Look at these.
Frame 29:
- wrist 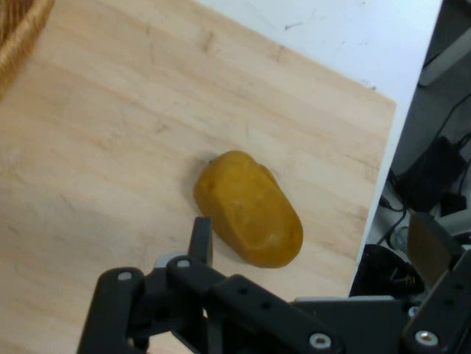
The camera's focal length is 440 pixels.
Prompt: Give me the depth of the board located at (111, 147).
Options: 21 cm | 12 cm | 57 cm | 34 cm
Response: 34 cm

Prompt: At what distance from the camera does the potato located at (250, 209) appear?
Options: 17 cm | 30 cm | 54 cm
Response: 30 cm

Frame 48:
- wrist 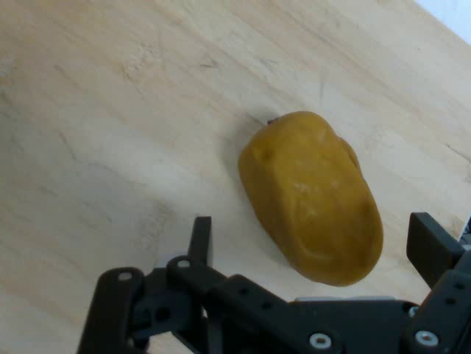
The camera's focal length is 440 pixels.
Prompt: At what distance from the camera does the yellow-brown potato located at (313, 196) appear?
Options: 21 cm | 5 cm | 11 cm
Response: 21 cm

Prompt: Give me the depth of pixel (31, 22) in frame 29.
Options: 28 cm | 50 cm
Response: 28 cm

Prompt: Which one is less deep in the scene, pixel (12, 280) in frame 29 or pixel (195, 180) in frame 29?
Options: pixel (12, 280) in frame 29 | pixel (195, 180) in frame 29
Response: pixel (12, 280) in frame 29

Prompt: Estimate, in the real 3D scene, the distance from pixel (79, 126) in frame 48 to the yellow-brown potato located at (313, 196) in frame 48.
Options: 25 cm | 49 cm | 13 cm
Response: 13 cm

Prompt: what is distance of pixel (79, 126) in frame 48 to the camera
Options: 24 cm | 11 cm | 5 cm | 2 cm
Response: 24 cm

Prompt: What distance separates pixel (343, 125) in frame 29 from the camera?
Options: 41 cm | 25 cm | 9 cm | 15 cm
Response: 41 cm

